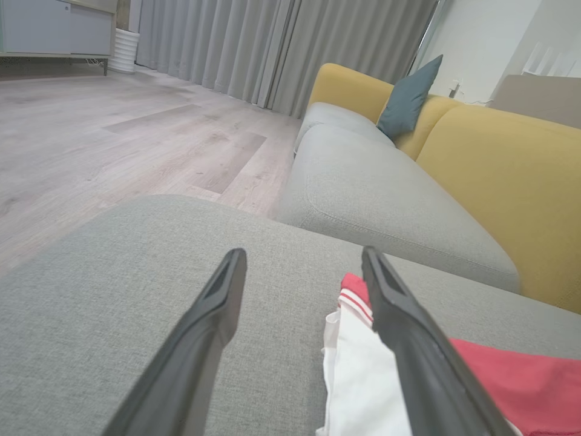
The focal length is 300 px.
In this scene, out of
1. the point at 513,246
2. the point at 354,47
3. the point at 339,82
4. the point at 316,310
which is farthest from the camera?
the point at 354,47

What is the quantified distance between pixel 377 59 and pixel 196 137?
248.0 centimetres

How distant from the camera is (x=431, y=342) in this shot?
6.5 cm

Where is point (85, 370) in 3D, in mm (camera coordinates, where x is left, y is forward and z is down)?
(132, 185, 98)

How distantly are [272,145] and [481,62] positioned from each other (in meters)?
1.468

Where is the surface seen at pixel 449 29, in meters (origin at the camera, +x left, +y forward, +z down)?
(-1.390, 2.540, -1.649)

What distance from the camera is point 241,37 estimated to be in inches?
130.59

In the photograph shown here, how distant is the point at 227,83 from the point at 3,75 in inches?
84.36

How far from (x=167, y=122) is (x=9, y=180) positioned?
3.694ft

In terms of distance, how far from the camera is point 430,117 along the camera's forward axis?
62.44 inches

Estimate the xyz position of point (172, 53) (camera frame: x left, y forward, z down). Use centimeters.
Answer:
(135.3, 347.6, -188.4)

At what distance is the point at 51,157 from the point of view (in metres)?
1.144

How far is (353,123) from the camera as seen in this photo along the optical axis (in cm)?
181.7

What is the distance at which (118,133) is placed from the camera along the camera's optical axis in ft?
5.045

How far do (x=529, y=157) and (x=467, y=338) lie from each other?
762 mm

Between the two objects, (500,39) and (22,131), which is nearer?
(22,131)

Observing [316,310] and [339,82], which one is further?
[339,82]

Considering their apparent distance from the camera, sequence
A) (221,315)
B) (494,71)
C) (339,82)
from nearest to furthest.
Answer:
(221,315)
(494,71)
(339,82)

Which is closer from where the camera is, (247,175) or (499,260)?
(499,260)

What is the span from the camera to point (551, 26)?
4.756 feet

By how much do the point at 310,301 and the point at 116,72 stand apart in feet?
11.024

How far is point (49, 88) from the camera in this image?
1.850 m

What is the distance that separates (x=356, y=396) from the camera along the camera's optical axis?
178 mm
